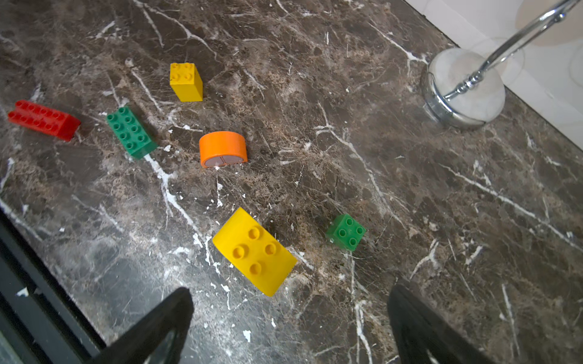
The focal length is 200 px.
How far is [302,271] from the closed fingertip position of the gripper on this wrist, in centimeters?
19.2

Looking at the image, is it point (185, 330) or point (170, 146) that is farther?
point (170, 146)

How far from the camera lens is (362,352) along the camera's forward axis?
26.1 cm

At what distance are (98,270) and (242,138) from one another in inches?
9.27

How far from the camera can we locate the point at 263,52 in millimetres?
348

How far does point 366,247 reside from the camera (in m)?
0.29

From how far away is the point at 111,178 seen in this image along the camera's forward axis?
0.909ft

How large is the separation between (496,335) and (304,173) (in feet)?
1.11

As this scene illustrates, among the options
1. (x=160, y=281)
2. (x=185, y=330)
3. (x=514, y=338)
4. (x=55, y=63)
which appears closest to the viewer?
(x=185, y=330)

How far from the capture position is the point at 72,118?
0.28 m

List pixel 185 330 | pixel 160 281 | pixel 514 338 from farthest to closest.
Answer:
pixel 514 338
pixel 160 281
pixel 185 330

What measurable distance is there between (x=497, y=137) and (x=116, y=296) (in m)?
0.62

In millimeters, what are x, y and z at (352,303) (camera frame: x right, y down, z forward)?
(82, 152, 273)

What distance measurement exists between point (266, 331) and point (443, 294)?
249 mm

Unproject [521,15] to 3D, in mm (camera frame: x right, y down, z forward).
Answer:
(395, -264, 349)

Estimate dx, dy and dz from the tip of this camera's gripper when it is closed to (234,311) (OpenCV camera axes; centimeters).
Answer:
(-7.2, 10.2, 16.2)

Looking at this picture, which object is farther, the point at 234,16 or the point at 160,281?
the point at 234,16

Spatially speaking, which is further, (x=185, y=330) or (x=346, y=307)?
(x=346, y=307)

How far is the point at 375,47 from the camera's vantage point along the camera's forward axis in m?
0.38

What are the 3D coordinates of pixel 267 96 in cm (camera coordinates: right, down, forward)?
(-3.7, -12.8, 33.0)

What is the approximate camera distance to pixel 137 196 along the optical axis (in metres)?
0.28

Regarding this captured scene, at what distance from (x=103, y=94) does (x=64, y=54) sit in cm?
8.9

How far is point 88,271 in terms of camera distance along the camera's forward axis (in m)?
0.25

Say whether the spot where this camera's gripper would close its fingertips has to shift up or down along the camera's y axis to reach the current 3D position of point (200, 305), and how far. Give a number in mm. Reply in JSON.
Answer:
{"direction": "down", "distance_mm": 94}

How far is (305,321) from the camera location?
26.3cm

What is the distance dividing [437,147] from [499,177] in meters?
0.11

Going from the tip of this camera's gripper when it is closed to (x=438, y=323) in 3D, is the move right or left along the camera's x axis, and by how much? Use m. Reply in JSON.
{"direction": "right", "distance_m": 0.050}
